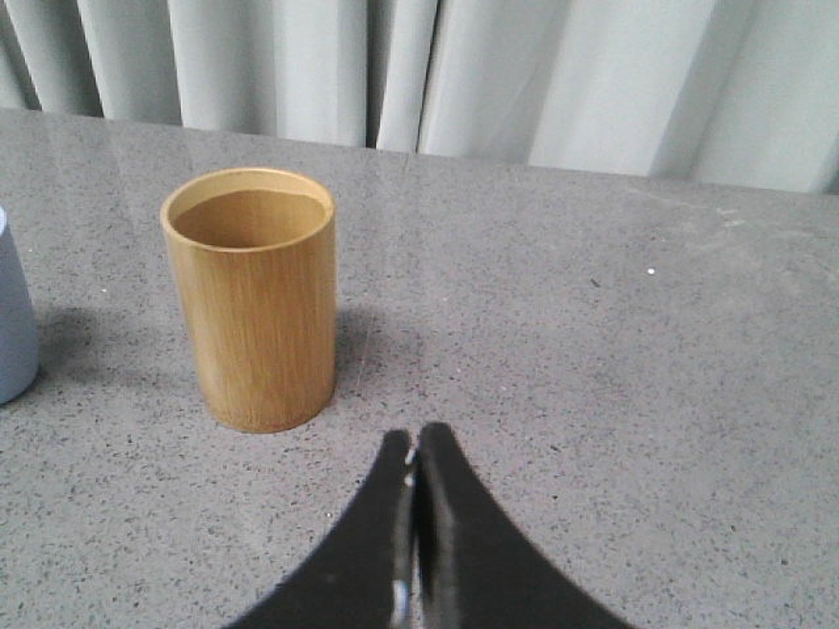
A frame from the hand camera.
Question: What's the actual width across the bamboo holder (inches)? Just the number.
Answer: 3.0

Question: Can you estimate how long the bamboo holder is (inches)? Just the number.
Answer: 5.7

Question: Say the depth of the bamboo holder. Use inches. Just the number.
Answer: 14.3

